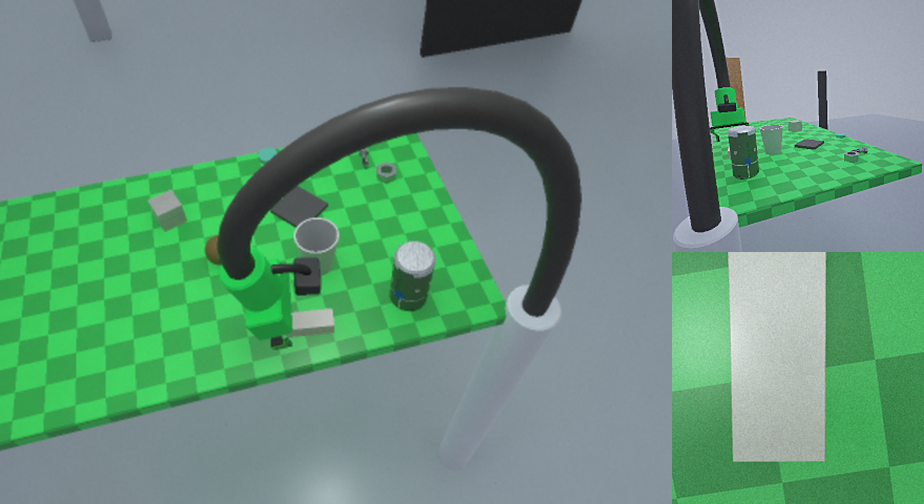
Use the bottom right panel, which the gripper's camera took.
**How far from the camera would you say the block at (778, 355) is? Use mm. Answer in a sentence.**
Looking through the camera, the block at (778, 355) is about 120 millimetres away.

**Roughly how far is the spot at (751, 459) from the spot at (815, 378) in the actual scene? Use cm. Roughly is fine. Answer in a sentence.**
In the real scene, the spot at (751, 459) and the spot at (815, 378) are separated by 4 centimetres, point to point.

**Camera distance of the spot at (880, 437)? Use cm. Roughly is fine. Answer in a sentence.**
In this image, the depth of the spot at (880, 437) is roughly 15 centimetres.

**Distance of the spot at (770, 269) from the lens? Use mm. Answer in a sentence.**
In camera coordinates, the spot at (770, 269) has a depth of 117 millimetres.

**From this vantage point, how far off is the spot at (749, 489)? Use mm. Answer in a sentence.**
The depth of the spot at (749, 489) is 152 millimetres.

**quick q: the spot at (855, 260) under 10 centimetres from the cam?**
Nope

